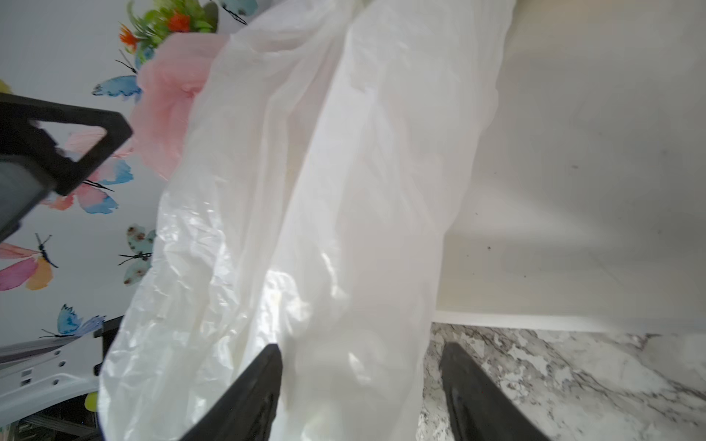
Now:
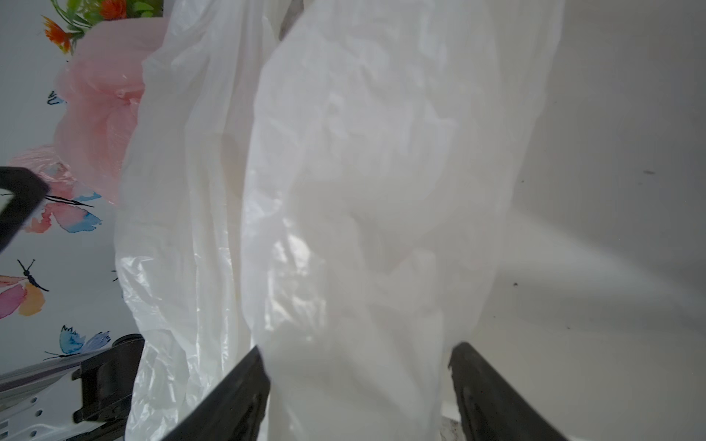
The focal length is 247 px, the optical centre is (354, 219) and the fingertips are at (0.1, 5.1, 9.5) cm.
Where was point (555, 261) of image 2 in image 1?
[508, 225]
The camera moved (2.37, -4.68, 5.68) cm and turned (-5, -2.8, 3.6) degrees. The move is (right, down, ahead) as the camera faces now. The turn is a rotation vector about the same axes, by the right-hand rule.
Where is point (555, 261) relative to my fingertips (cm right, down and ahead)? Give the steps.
In image 1: (508, 225)
Lens distortion: small
With the camera's turn undone = (508, 225) rotated by (5, 2.8, -3.6) degrees = (525, 193)
Shift in y = 193 - 261 = -68 px
Pixels from centre = 193 - 219 = -26 px
Depth = (focal length · move down - pixels from centre · move ahead) / shift = (247 · (-4.68) - (-26) · 5.68) / (-68) = (-1155.96 - (-147.68)) / (-68) = -1008.28 / (-68) = 14.8 cm
Right of the camera = (x - centre x) · depth / focal length = (555 - 354) · 14.8 / 247 = 12.0 cm
Down from the camera = (y - centre y) · depth / focal length = (261 - 219) · 14.8 / 247 = 2.5 cm
From the fingertips = (right, down, depth) - fingertips = (12.0, 2.5, 14.8) - (0.1, 5.1, 9.5) = (11.9, -2.6, 5.3) cm
Is that point where the fingertips would close? no
